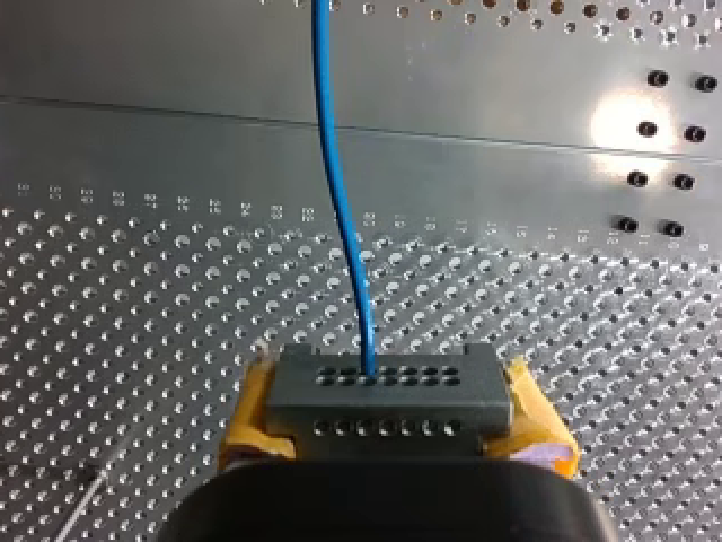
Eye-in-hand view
Q1. i need the depth for the spot at pixel column 147, row 159
A1. 17.0 in.

Q2. what is distance of the spot at pixel column 445, row 272 to the camera
A2. 17.7 in.

Q3. From the viewpoint of this shot, is the spot at pixel column 34, row 353 under 44 in away?
A3. Yes.

Q4. I want to know how far the spot at pixel column 71, row 263 is from the camera.
A4. 17.7 in.

Q5. Estimate the distance from the camera to the spot at pixel column 186, row 312.
A5. 18.1 in.

Q6. what is distance of the spot at pixel column 432, row 93 to the camera
A6. 16.4 in.

